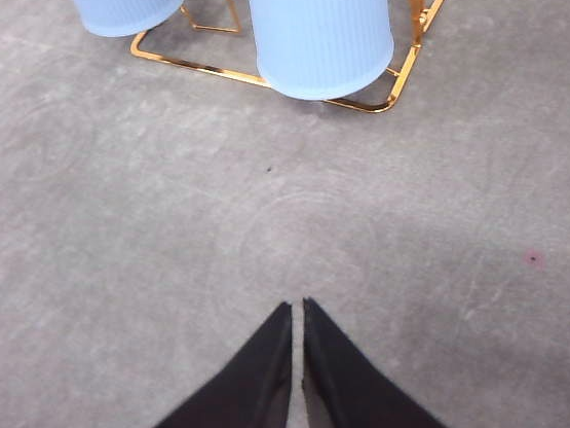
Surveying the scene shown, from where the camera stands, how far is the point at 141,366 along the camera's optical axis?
25.3 cm

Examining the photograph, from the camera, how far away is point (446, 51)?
313mm

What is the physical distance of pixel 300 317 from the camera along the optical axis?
0.806 ft

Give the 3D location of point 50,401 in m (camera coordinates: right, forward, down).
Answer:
(-0.125, 0.255, 0.100)

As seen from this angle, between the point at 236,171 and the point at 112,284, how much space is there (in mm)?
102

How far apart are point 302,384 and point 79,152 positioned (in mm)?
233

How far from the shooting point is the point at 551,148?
0.261 m

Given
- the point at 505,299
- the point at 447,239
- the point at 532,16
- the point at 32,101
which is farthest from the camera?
the point at 32,101

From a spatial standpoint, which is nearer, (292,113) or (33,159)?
(292,113)

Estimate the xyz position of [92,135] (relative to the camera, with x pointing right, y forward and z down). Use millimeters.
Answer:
(-143, 350, -59)

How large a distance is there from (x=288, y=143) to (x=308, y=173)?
0.029 metres

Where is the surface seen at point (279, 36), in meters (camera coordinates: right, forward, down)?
(-0.003, 0.244, -0.093)

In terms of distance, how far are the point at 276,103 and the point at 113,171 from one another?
123mm

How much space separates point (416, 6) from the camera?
0.955 ft

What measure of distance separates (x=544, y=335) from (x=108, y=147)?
0.297 metres

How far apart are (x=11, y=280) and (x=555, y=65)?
0.368 meters

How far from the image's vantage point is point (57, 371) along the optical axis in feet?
0.861

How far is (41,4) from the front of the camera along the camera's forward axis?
457mm

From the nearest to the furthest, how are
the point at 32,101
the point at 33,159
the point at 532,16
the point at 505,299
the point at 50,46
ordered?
the point at 505,299 → the point at 532,16 → the point at 33,159 → the point at 32,101 → the point at 50,46

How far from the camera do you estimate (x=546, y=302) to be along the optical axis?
22.2cm

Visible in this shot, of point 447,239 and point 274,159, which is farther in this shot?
point 274,159

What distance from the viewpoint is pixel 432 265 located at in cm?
24.3

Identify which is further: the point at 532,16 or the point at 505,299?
the point at 532,16
